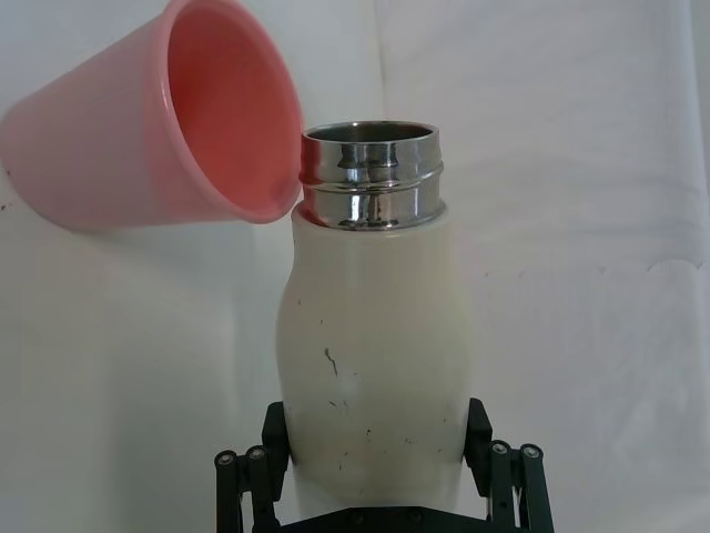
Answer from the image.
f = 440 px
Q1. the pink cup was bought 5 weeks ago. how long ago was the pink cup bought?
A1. the pink cup was bought 5 weeks ago.

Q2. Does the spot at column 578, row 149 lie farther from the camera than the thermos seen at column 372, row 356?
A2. yes

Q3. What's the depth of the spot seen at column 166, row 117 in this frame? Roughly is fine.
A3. 10cm

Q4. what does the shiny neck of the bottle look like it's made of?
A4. shiny metal, maybe stainless steel

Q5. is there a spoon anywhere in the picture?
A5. no, there's no spoon

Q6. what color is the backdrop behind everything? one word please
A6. white

